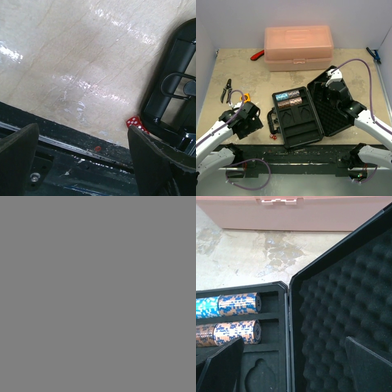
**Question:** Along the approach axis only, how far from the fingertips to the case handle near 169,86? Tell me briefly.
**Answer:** Approximately 5.8cm.

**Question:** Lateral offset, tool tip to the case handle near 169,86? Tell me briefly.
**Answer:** About 9.2cm right.

